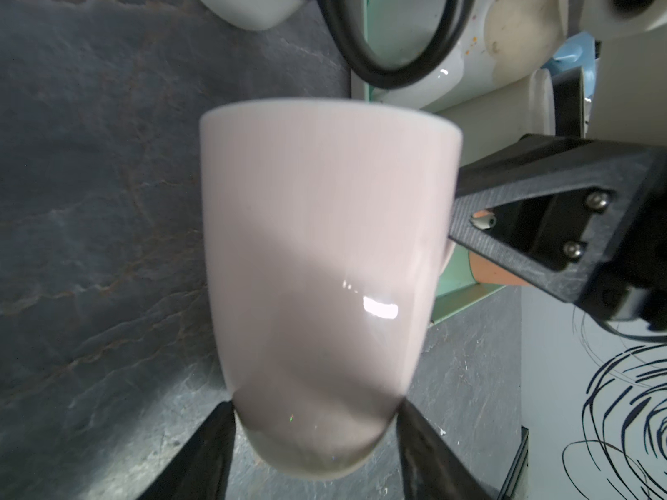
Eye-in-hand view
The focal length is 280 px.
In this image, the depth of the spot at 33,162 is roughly 7.4 centimetres.
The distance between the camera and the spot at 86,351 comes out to 8.2 centimetres.
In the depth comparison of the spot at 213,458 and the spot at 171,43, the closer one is the spot at 213,458.
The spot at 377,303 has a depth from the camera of 7.0 centimetres.
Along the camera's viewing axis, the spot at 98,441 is 8.4 centimetres out.
